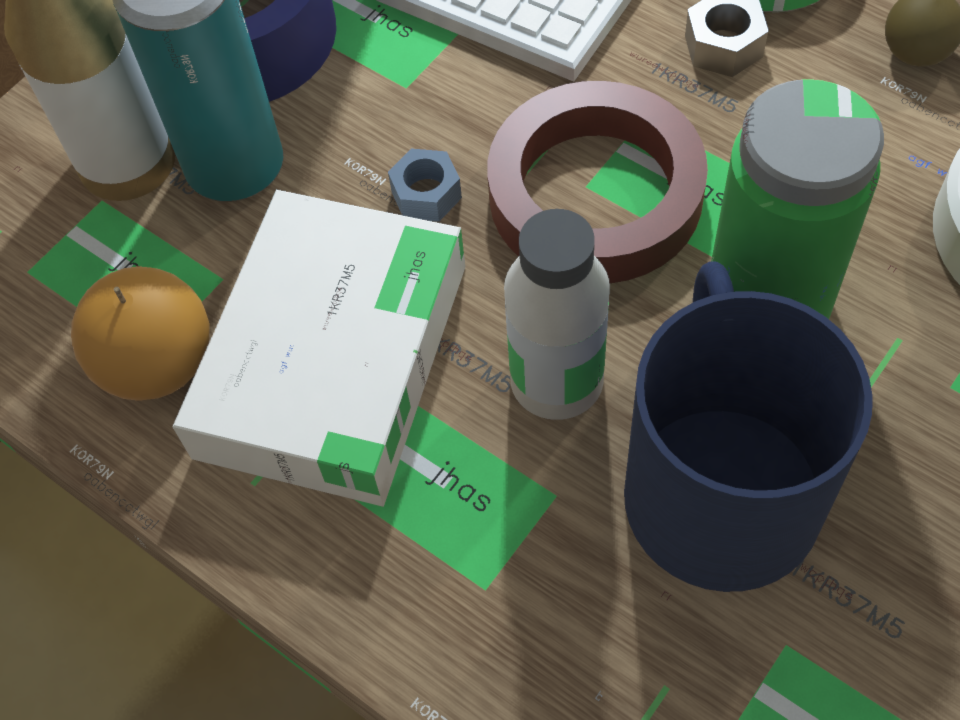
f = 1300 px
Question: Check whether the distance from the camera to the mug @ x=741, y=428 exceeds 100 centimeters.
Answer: No

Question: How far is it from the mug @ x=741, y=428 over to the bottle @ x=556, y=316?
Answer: They're about 12.0 centimeters apart.

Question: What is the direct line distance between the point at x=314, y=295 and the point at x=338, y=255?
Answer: Just about 2.4 centimeters.

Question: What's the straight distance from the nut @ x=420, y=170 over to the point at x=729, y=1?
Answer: Straight line: 19.2 centimeters.

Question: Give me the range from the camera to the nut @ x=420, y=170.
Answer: The depth is 66.8 centimeters.

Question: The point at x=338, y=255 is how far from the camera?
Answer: The point at x=338, y=255 sits about 61.2 centimeters away.

